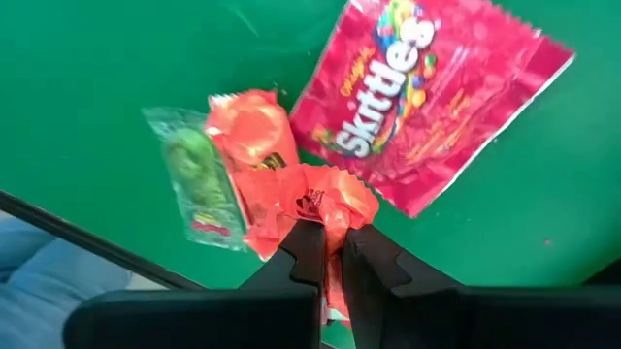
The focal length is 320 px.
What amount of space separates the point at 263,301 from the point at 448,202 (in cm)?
13.4

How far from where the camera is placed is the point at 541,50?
108 millimetres

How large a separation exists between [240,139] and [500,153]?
0.109 m

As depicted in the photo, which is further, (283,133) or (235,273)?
(235,273)

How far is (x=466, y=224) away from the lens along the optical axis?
15.4 cm

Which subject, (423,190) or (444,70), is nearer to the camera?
(444,70)

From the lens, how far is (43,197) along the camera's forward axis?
21.5 centimetres

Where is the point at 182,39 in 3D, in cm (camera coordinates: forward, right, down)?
(13.6, -5.5, -5.8)

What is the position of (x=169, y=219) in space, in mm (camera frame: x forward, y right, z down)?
(198, -88, 29)

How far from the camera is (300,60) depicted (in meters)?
0.129

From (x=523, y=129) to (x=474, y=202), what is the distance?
0.038 metres

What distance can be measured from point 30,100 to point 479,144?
22.9cm

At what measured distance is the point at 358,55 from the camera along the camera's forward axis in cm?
11.8

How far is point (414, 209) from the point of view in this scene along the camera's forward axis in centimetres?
14.2

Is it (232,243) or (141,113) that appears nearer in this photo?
(141,113)

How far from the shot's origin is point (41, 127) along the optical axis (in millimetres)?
181

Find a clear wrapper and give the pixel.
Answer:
[199,179]

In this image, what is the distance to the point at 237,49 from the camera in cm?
13.3

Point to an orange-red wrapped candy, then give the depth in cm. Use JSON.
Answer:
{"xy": [325, 198], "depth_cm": 9.7}
